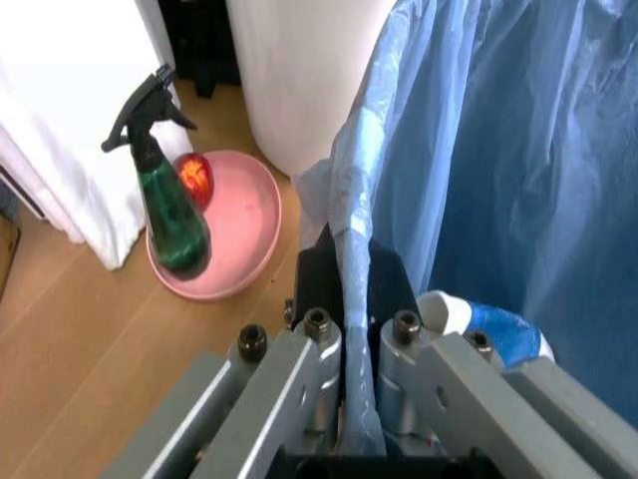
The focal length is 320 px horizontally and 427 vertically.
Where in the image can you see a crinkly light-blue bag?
(497, 150)

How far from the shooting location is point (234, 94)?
0.649 metres

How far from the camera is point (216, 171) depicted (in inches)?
21.58

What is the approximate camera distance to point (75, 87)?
36.6 centimetres

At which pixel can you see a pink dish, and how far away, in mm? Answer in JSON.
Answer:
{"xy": [234, 239], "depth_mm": 505}

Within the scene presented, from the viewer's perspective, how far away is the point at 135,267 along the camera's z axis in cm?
49.6

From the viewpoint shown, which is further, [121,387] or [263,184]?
[263,184]

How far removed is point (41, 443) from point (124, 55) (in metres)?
0.375

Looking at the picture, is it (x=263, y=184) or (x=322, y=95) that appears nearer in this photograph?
(x=322, y=95)

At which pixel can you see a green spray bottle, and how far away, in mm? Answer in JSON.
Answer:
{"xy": [169, 205], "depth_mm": 404}

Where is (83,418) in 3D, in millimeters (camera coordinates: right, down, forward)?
(-299, 171, 411)

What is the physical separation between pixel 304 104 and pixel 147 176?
0.710ft

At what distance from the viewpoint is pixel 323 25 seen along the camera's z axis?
1.219 ft

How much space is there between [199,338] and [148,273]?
0.396ft

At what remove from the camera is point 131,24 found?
1.259 ft

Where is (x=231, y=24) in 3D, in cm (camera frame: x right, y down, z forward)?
(-12.2, -23.5, 46.4)

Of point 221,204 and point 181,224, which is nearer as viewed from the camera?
point 181,224

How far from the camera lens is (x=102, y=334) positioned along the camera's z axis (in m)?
0.454

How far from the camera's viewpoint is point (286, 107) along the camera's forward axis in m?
0.471

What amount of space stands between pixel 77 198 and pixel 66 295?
0.145m
